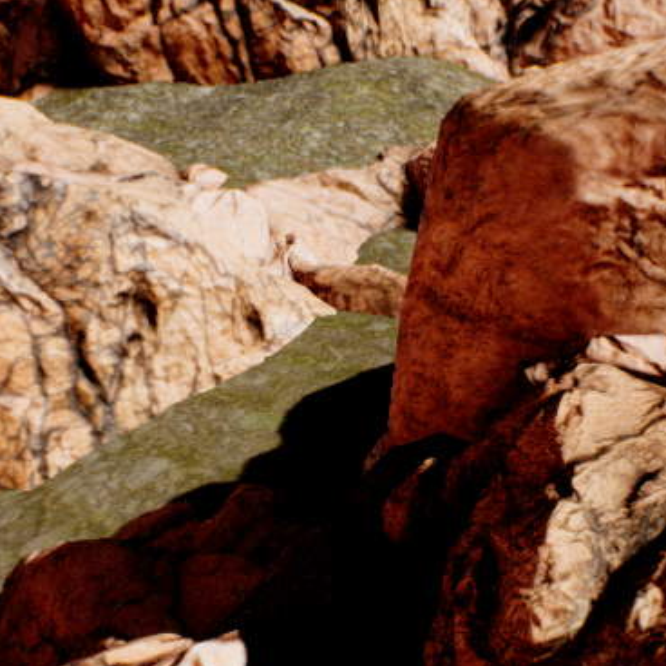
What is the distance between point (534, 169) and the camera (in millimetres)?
5665

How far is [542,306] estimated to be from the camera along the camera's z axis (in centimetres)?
555

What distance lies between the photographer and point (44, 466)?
52.1ft

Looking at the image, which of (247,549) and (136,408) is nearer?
(247,549)

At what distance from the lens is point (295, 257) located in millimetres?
26340

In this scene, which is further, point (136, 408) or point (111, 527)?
point (136, 408)

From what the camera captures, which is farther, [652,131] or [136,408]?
[136,408]

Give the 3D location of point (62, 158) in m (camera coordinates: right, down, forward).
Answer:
(-14.15, -8.98, 31.24)

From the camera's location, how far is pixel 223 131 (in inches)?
1707

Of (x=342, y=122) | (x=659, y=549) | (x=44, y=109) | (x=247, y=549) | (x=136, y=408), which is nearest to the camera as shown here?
(x=659, y=549)

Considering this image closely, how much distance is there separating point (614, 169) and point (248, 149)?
37.0 meters

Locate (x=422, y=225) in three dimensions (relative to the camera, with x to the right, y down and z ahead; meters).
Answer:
(1.06, -1.25, 7.04)

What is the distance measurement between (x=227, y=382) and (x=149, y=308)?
353 cm

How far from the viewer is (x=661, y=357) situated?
531 centimetres

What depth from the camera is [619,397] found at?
5.00 meters

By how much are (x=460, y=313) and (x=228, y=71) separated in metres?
53.8

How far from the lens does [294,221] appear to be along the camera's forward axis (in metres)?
29.8

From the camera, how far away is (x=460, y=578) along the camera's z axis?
4613 millimetres

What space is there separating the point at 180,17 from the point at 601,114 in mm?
55216

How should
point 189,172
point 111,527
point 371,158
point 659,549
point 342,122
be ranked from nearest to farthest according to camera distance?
point 659,549, point 111,527, point 189,172, point 371,158, point 342,122

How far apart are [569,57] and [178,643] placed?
77.9m

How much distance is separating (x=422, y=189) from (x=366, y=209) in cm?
328

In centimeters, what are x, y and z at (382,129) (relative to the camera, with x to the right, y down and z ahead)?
(361, -1458, 4372)
